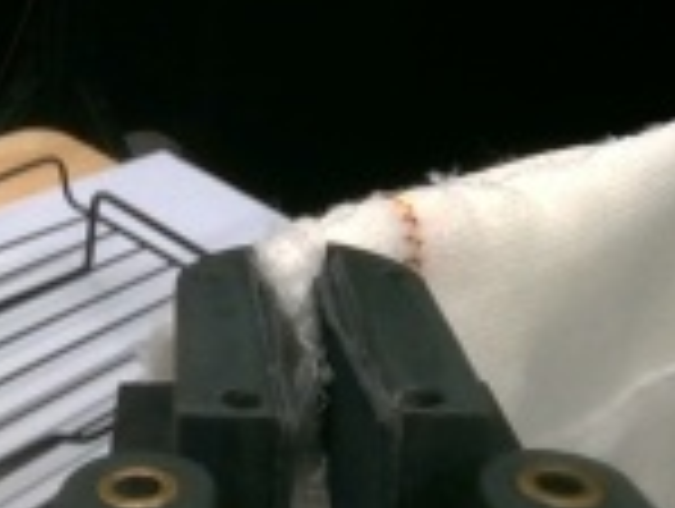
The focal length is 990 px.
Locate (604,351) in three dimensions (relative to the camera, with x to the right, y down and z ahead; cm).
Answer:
(4.4, 1.6, 17.3)

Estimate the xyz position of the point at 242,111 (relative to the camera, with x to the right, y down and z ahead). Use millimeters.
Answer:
(-153, -223, 1537)

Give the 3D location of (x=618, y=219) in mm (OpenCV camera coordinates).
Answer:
(44, -5, 167)

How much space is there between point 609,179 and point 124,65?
4.773ft

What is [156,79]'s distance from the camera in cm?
162.6

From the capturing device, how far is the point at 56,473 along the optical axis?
13.86 inches

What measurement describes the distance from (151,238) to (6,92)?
3.543 ft

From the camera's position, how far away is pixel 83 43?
1.444 metres

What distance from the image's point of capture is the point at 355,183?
1.439 m

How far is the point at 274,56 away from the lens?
147.2 cm

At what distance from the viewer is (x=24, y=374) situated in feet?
1.292

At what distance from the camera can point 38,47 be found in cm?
142.0

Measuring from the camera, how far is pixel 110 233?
0.505 meters

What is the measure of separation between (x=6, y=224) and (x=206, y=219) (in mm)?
109

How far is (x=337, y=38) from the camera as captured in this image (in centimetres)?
139.6
